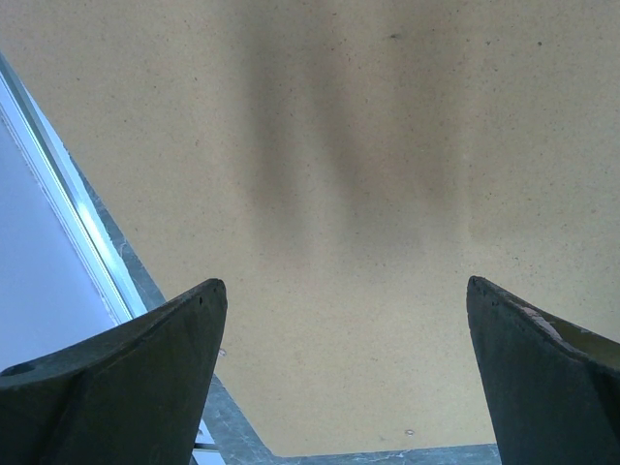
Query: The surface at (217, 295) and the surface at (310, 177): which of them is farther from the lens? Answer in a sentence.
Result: The surface at (310, 177) is more distant.
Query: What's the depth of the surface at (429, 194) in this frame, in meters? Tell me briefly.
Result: 0.159 meters or so.
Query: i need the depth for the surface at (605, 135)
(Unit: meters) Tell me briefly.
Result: Maybe 0.130 meters.
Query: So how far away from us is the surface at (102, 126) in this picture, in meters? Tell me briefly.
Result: Roughly 0.187 meters from the viewpoint.
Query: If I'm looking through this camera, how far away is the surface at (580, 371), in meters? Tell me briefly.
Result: About 0.071 meters.
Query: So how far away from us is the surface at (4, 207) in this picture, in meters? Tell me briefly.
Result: 0.259 meters from the camera.
